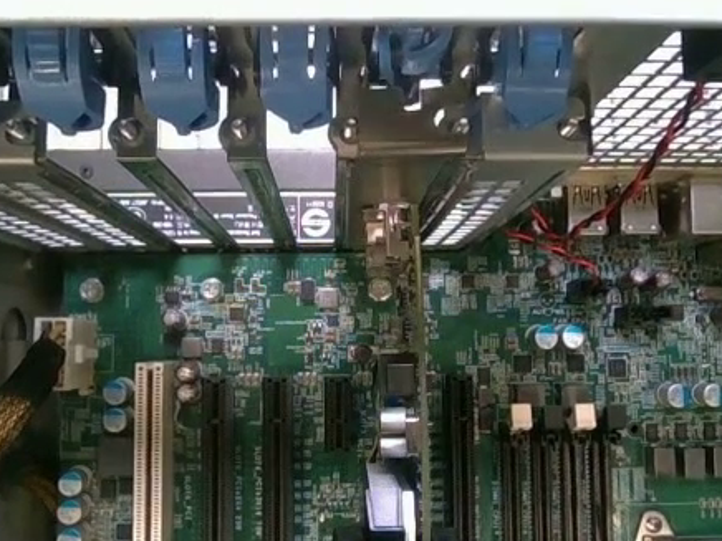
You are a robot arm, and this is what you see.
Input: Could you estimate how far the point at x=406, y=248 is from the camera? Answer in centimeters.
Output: That's 17.5cm.
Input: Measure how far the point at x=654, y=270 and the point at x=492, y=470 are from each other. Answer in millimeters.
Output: Around 91mm, point to point.
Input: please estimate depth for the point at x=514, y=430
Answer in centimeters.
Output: Roughly 20.9cm from the viewpoint.
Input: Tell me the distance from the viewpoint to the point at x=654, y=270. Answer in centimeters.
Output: Around 23.3cm.
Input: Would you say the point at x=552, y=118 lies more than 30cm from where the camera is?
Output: No.
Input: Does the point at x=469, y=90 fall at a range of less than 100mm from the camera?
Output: No.
